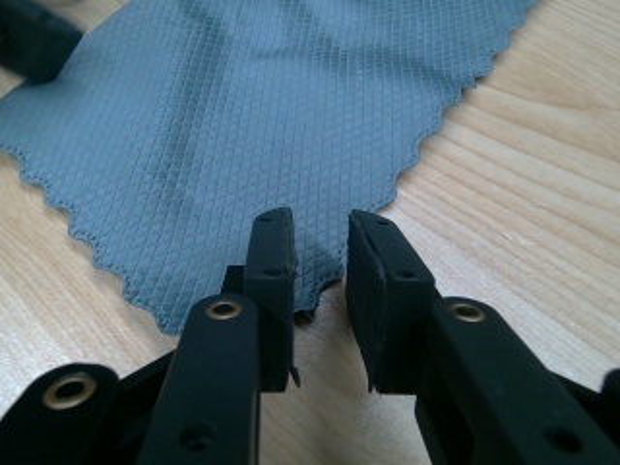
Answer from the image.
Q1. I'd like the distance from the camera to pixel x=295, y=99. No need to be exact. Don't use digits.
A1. Fourteen centimetres

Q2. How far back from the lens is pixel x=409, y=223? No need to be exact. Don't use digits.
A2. Twelve centimetres

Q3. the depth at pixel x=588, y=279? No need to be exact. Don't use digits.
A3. Twelve centimetres

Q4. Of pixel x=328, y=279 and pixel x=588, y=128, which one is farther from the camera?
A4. Pixel x=588, y=128

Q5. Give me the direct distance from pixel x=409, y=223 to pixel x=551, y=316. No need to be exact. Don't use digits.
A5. Four centimetres

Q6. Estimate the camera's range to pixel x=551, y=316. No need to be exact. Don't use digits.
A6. Eleven centimetres

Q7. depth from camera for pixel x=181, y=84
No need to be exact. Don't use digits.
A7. Thirteen centimetres

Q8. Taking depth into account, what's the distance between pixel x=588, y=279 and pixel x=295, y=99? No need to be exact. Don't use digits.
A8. Ten centimetres

